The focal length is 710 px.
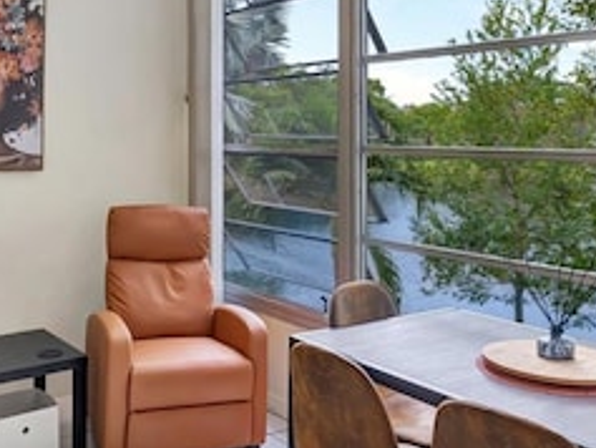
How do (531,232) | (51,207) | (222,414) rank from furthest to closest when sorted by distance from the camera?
(51,207) > (222,414) > (531,232)

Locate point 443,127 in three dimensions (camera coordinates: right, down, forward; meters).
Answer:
(0.59, -0.41, 2.94)

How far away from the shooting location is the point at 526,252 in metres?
2.69

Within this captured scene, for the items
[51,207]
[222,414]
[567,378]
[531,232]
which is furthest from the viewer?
[51,207]

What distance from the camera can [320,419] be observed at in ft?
6.09

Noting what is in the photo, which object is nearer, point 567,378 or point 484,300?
point 567,378

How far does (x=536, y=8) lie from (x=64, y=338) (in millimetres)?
2850

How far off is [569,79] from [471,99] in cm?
42

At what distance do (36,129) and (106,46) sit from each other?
0.62 metres

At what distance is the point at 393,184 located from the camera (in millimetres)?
3182

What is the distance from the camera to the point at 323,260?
11.7 feet

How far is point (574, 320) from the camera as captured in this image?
2.56 metres

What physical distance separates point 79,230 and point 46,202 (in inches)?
9.5

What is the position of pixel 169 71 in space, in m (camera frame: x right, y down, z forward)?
(-0.76, -0.91, 4.12)

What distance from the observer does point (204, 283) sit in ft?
12.0

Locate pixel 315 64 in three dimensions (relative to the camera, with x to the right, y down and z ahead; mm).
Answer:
(83, -811, 3526)

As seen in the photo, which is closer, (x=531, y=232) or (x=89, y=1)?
(x=531, y=232)

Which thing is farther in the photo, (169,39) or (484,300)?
(169,39)

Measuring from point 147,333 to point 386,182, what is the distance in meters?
1.37

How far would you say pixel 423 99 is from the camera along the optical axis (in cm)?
301

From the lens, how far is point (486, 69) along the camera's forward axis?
2752 mm

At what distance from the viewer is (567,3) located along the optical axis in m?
2.48

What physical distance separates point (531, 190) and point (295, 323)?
5.00 feet
